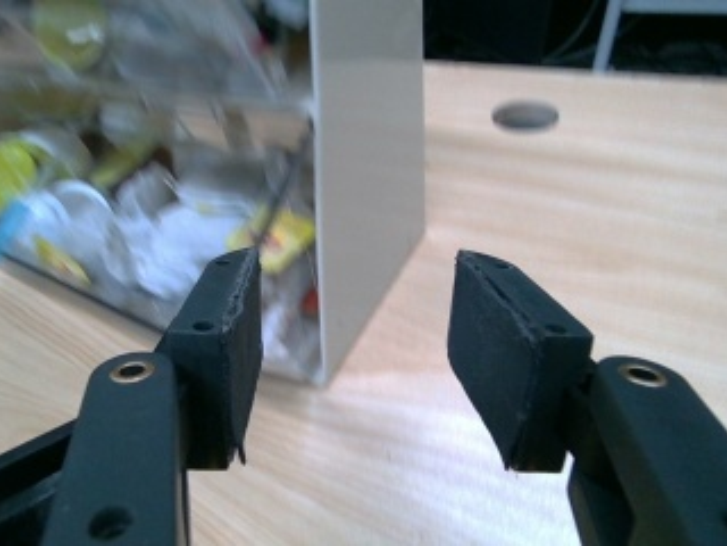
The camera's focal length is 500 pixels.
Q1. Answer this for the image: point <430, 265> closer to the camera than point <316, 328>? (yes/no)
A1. No

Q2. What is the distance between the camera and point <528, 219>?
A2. 0.31 m

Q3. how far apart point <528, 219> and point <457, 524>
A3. 0.19 m

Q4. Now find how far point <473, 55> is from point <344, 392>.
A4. 1.94 m

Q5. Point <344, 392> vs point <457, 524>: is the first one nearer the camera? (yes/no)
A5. No

